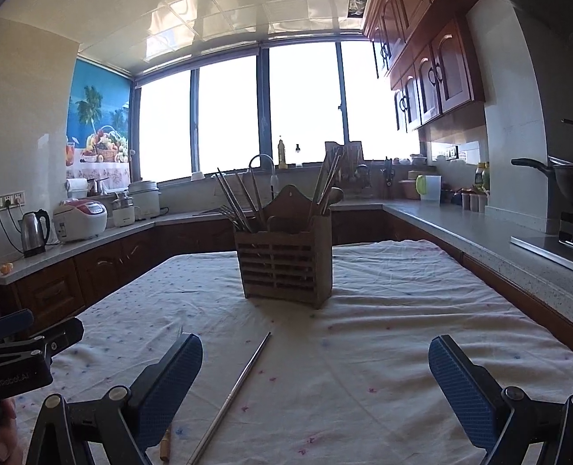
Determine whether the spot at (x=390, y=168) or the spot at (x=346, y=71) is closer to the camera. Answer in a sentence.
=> The spot at (x=390, y=168) is closest.
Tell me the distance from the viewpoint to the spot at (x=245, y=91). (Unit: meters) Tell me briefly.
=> Somewhere near 2.15 meters.
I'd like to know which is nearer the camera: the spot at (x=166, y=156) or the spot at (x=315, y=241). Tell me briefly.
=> the spot at (x=315, y=241)
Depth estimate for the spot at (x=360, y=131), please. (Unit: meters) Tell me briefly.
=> 2.07 meters or so.
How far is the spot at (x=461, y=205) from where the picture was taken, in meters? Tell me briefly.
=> Somewhere near 1.22 meters.
